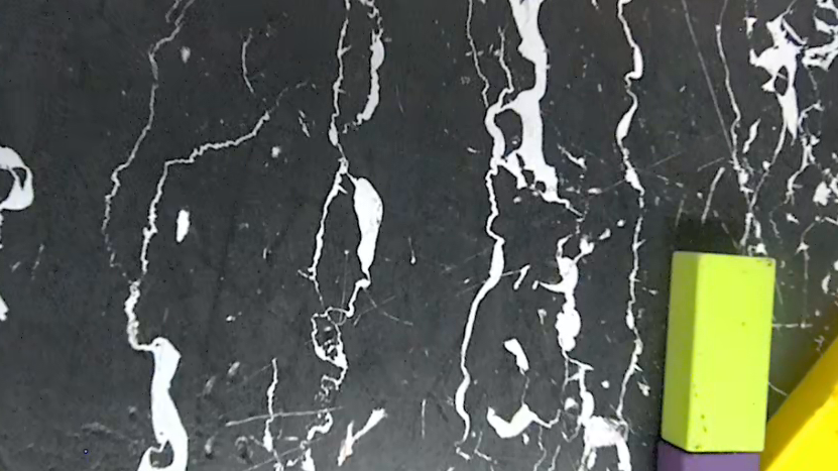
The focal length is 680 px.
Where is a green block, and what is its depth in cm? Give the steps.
Pixel: (722, 288)
Edges: (666, 350), (768, 356)
Size in pixels = √((768 - 666)² + (356 - 350)²) = 102 px
Physical size ≈ 3.3 cm
Distance = focal length · physical size / size in pixels = 680 · 3.3 / 102 = 22.0 cm
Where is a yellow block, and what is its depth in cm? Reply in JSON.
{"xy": [830, 432], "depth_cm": 23.2}
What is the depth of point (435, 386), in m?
0.214
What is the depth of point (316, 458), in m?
0.205
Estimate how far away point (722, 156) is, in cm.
23.9
